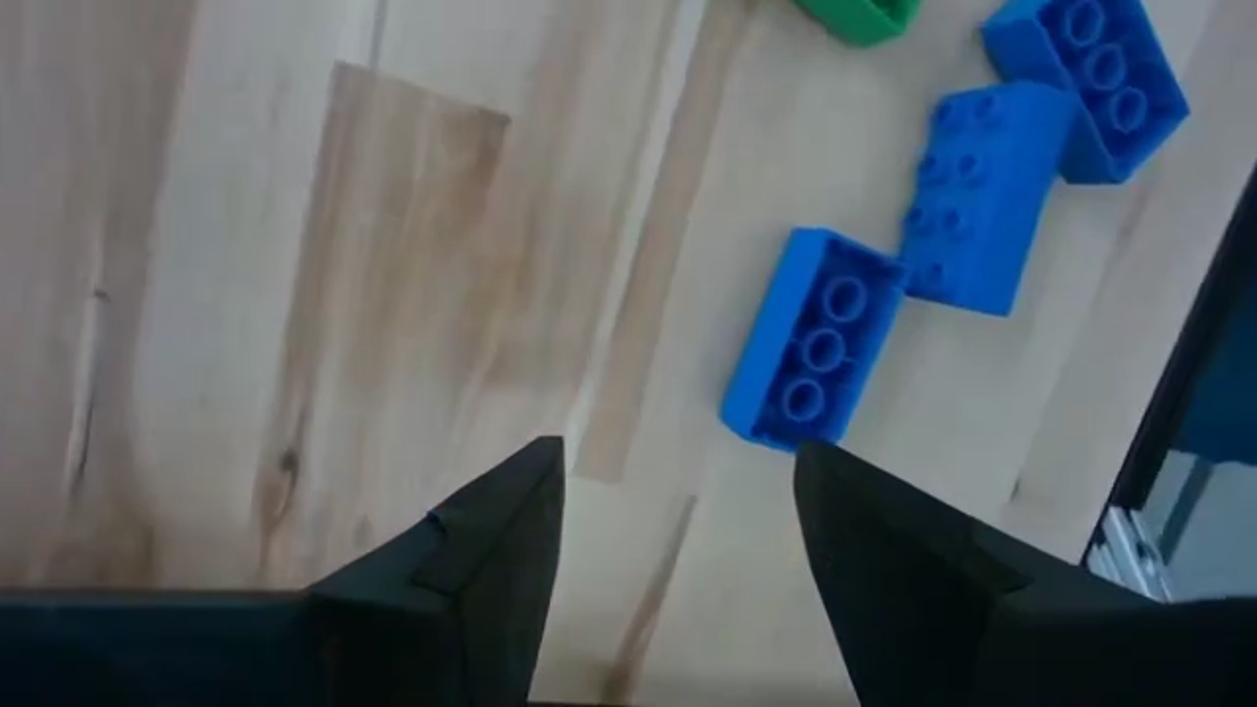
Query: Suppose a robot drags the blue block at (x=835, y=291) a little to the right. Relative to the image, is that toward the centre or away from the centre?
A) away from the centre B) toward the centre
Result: A
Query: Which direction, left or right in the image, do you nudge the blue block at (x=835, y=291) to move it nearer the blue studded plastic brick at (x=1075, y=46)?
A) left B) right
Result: B
